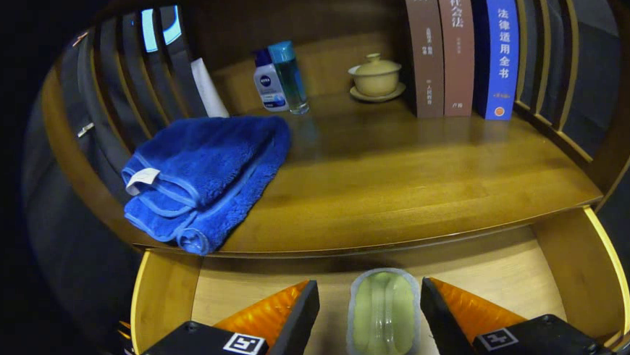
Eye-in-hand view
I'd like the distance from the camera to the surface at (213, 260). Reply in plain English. The z-distance from the camera to the surface at (213, 260) is 11.7 inches.
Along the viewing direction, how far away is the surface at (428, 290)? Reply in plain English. The depth at the surface at (428, 290) is 4.4 inches.
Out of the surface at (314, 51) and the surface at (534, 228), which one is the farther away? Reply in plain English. Of the surface at (314, 51) and the surface at (534, 228), the camera is farther from the surface at (314, 51).
